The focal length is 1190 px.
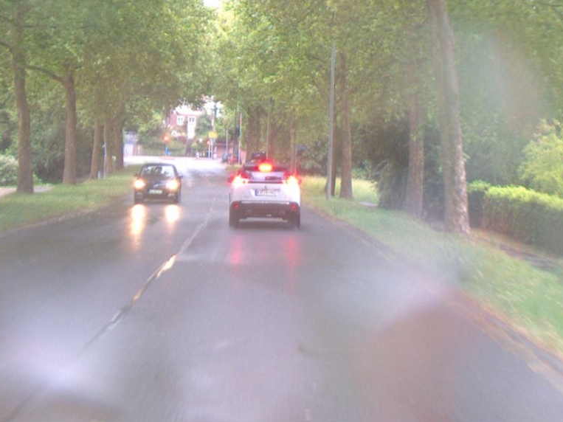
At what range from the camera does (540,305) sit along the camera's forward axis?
1187 centimetres

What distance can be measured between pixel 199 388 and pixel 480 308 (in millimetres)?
5393

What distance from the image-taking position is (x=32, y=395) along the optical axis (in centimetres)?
790

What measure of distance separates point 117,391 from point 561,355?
370 cm

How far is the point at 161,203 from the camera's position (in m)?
46.7

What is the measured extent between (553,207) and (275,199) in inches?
690

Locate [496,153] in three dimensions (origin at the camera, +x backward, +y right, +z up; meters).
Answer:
(-62.24, 11.31, 2.90)

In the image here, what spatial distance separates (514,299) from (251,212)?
16916 mm

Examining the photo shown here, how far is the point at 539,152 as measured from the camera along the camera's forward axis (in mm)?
51858

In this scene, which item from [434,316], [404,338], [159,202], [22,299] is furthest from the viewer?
[159,202]

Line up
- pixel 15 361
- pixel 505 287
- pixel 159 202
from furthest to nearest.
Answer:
1. pixel 159 202
2. pixel 505 287
3. pixel 15 361

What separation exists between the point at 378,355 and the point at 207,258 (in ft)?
29.6

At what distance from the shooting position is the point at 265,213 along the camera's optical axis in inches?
1140

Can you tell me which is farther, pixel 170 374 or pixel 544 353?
pixel 544 353

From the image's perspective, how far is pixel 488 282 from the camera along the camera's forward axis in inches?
561

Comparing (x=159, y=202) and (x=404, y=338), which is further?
(x=159, y=202)

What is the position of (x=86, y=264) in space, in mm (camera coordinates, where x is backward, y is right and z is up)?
(-17140, -2785, -727)

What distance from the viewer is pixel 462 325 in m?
11.3

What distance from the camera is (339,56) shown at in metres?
55.2

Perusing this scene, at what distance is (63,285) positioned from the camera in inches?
563

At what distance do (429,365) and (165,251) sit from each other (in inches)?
436

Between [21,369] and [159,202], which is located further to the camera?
[159,202]

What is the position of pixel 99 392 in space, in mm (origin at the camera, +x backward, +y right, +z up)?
(-7875, -1189, -1128)
